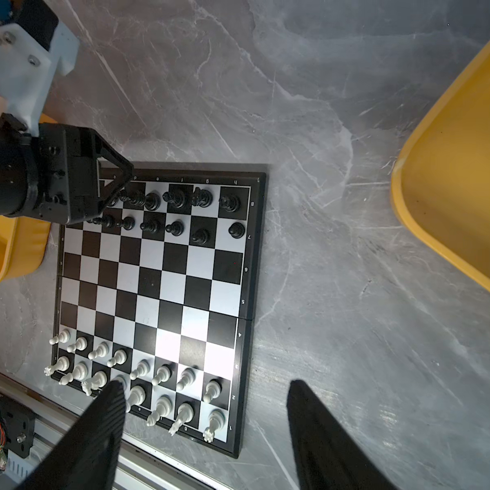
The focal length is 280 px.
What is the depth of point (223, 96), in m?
0.31
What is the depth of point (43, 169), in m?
0.20
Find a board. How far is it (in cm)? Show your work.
Pixel: (155, 295)
Opposite edges: (144, 418), (166, 170)
Apparent size = √((166 − 144)² + (418 − 170)²) = 249 px
Physical size ≈ 28.0 cm
Depth = focal length × physical size / apparent size = 280 × 28.0 / 249 = 31.5 cm
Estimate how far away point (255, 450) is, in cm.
30.1
